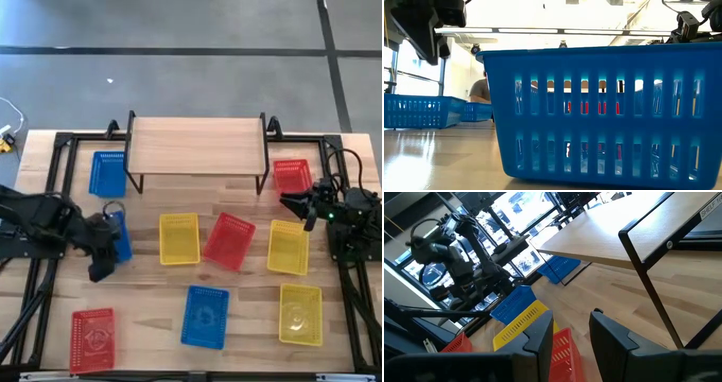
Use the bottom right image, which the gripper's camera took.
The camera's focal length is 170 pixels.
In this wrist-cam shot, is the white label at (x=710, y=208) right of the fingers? yes
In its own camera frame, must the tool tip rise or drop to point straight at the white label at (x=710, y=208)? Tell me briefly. Up, toward the white label at (x=710, y=208).
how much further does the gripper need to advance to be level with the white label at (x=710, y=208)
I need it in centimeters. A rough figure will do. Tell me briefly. Approximately 8 centimetres.
